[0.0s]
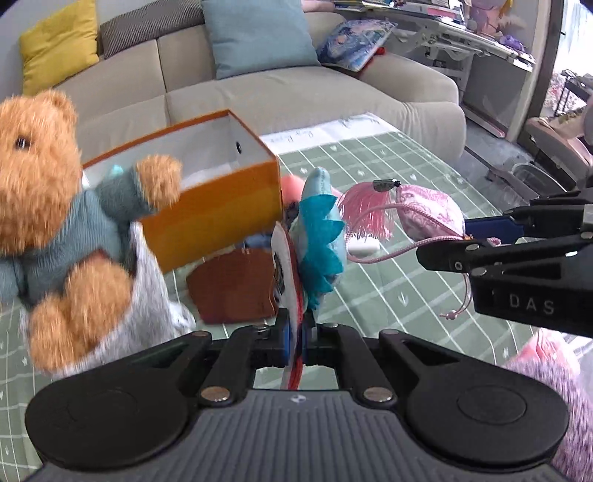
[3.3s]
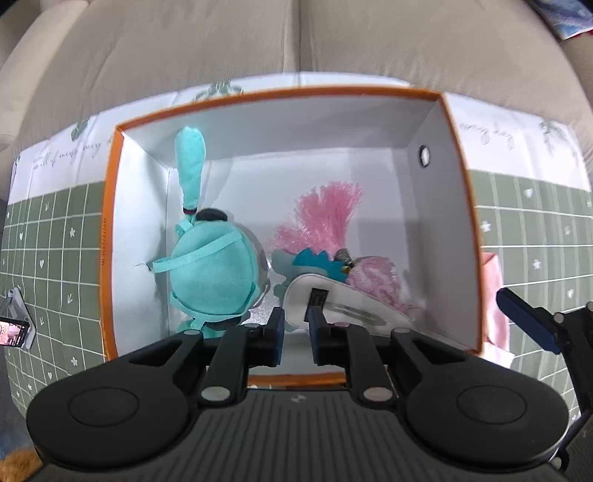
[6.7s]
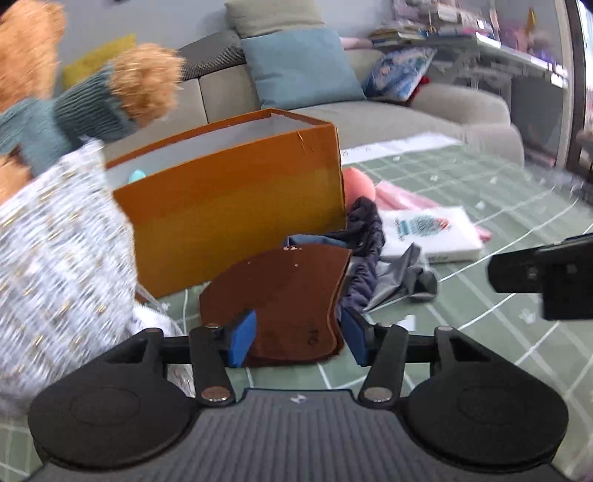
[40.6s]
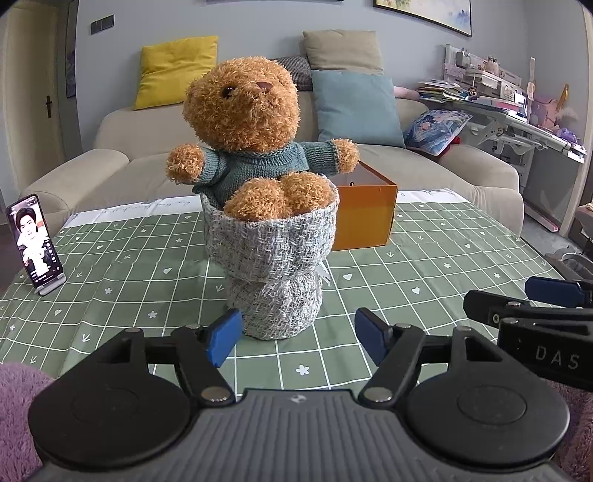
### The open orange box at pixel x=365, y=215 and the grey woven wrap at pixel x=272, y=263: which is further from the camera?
The open orange box.

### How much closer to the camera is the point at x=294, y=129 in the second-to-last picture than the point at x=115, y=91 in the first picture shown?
502 mm.

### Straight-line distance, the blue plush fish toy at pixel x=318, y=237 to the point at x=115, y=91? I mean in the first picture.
About 1216 mm.

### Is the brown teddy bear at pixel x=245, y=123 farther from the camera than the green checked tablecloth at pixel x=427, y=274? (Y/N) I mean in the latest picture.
N.

